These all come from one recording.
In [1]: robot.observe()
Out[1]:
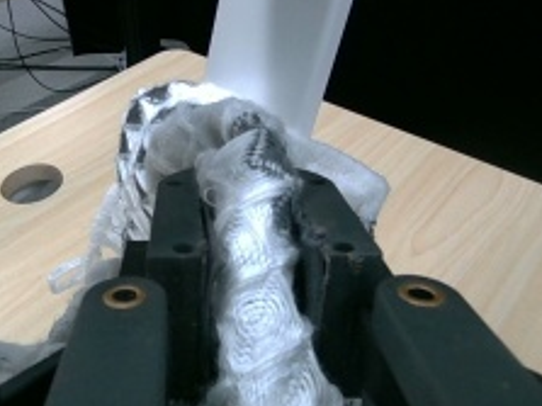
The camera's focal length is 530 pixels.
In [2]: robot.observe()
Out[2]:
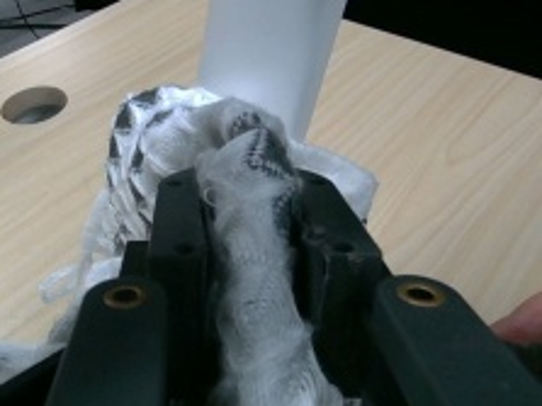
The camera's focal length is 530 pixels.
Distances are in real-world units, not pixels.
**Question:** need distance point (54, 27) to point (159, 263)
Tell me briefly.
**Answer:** Roughly 189.7 cm.

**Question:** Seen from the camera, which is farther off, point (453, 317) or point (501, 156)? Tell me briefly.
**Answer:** Point (501, 156) is farther.

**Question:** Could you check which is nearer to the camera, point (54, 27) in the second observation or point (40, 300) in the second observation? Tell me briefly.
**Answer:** point (40, 300) in the second observation

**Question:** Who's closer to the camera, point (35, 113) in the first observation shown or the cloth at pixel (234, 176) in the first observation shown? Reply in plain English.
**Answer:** Going with the cloth at pixel (234, 176) in the first observation shown.

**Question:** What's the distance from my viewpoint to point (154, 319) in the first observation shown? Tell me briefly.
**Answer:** It's roughly 6.3 cm from the lens.

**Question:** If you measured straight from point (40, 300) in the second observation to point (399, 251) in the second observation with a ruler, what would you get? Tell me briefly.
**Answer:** It's about 18.6 cm.

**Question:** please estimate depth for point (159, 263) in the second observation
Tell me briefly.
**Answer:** About 7.6 cm from the camera.

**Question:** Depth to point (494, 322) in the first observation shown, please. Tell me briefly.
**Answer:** Close to 33.0 cm.

